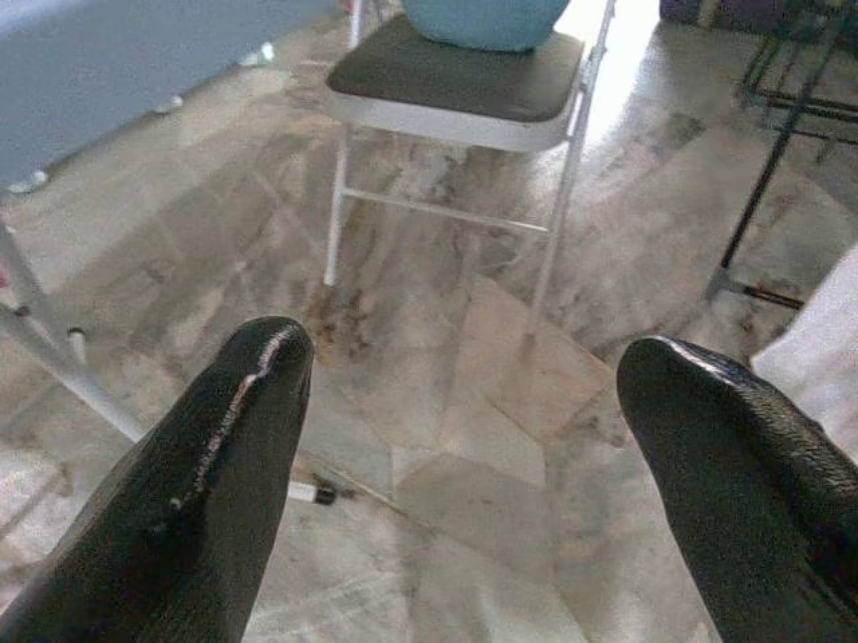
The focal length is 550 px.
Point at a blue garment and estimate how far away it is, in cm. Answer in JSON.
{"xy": [511, 30], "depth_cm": 83.1}
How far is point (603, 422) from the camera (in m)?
0.879
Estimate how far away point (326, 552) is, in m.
0.763
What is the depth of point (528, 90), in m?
0.781
